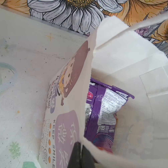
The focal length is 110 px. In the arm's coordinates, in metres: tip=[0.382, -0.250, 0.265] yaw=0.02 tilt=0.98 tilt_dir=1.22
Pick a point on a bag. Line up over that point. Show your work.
Bag: at (150, 109)
Going straight down, the gripper lands at: (63, 147)
Offset right in the image ≈ 0.171 m
Offset up in the image ≈ 0.054 m
Image right, in the arm's axes = (cos(yaw), sin(yaw)) = (cos(0.02), sin(0.02)) = (1.000, 0.020)
Image up, in the arm's axes = (-sin(yaw), cos(yaw)) = (-0.020, 1.000)
Move = offset right × image right + offset up × image up = 0.171 × (1.000, 0.020) + 0.054 × (-0.020, 1.000) = (0.170, 0.057) m
New position = tip + move = (0.382, -0.250) + (0.170, 0.057) = (0.552, -0.193) m
Length of the move = √(0.170² + 0.057²) = 0.179 m
Already lined up (within 0.02 m)? 0.179 ≥ 0.02, so no
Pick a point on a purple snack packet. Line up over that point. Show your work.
Purple snack packet: at (105, 109)
Going straight down, the gripper lands at: (63, 147)
Offset right in the image ≈ 0.083 m
Offset up in the image ≈ 0.051 m
Image right, in the arm's axes = (cos(yaw), sin(yaw)) = (cos(0.02), sin(0.02)) = (1.000, 0.020)
Image up, in the arm's axes = (-sin(yaw), cos(yaw)) = (-0.020, 1.000)
Move = offset right × image right + offset up × image up = 0.083 × (1.000, 0.020) + 0.051 × (-0.020, 1.000) = (0.082, 0.053) m
New position = tip + move = (0.382, -0.250) + (0.082, 0.053) = (0.464, -0.197) m
Length of the move = √(0.082² + 0.053²) = 0.098 m
Already lined up (within 0.02 m)? 0.098 ≥ 0.02, so no
